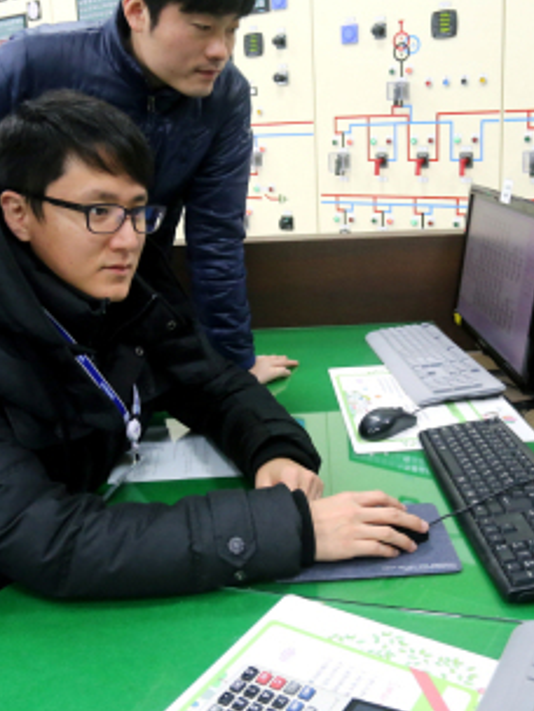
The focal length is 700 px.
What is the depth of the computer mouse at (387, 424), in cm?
121.3
